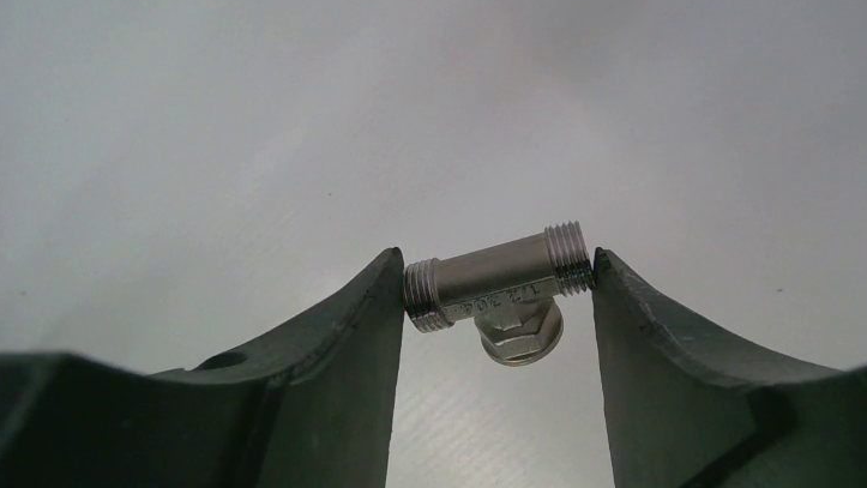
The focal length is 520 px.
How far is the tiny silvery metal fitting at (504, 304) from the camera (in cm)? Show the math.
True span ≈ 4.9 cm
Endpoints: (417, 327), (592, 281)
Span in the image = √((592 - 417)² + (327 - 281)²) = 181 px
Depth = focal length × true span / span in the image = 520 × 4.9 / 181 = 14.1 cm
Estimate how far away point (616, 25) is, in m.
0.24
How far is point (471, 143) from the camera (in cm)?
25.4
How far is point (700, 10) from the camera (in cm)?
23.0
